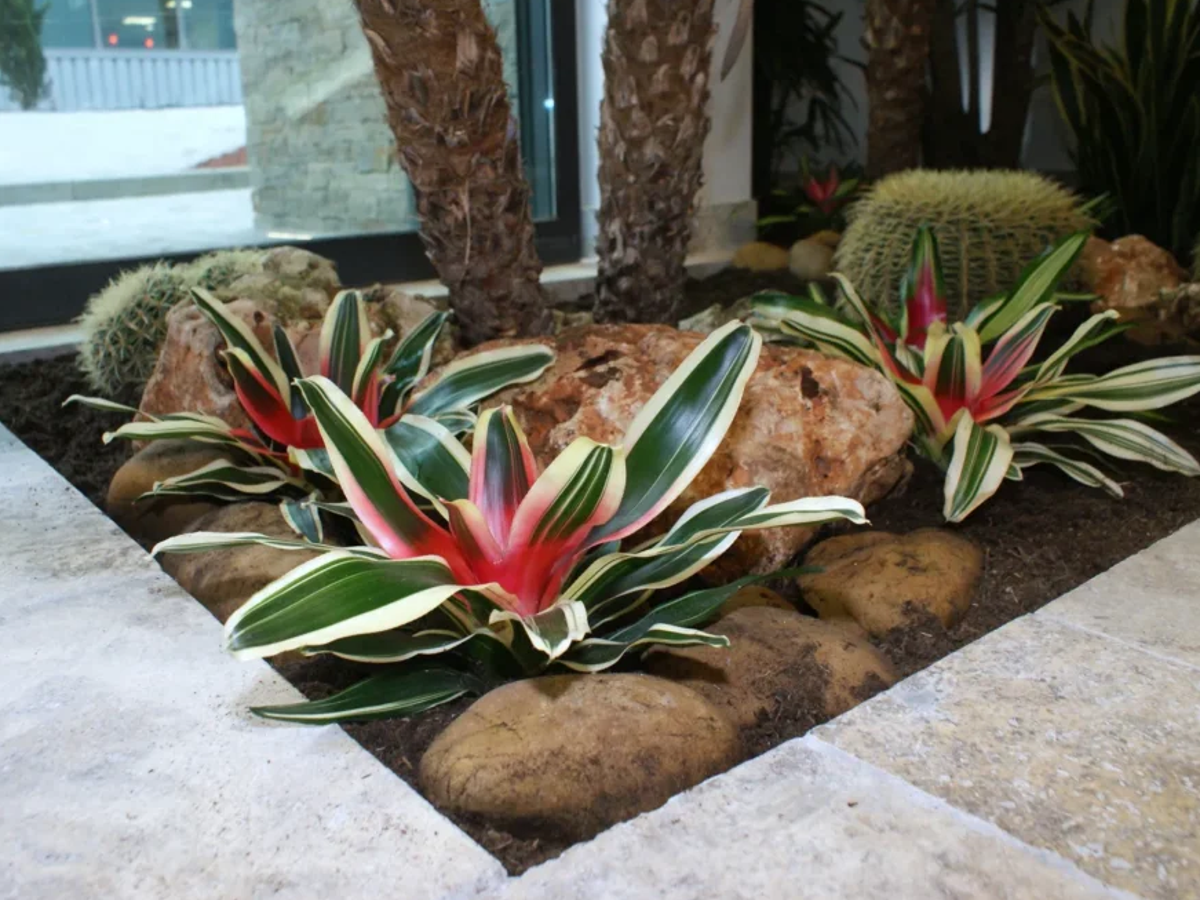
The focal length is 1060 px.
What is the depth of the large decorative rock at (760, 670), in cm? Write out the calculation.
Endpoints: (654, 667), (894, 667)
Actual span ≈ 21.7 cm
Span in pixels = 894 - 654 = 240 px
Depth = focal length · actual span / span in pixels = 1060 · 21.7 / 240 = 95.8 cm
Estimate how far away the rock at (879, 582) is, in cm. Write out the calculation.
Endpoints: (797, 581), (982, 574)
Actual span ≈ 17.4 cm
Span in pixels = √((982 - 797)² + (581 - 574)²) = 185 px
Depth = focal length · actual span / span in pixels = 1060 · 17.4 / 185 = 99.7 cm
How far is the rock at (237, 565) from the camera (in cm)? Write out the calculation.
Endpoints: (176, 583), (279, 510)
Actual span ≈ 12.5 cm
Span in pixels = √((279 - 176)² + (583 - 510)²) = 126 px
Depth = focal length · actual span / span in pixels = 1060 · 12.5 / 126 = 105.2 cm
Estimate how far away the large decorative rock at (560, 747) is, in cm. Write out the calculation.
Endpoints: (418, 766), (742, 749)
Actual span ≈ 22.4 cm
Span in pixels = √((742 - 418)² + (766 - 749)²) = 324 px
Depth = focal length · actual span / span in pixels = 1060 · 22.4 / 324 = 73.3 cm
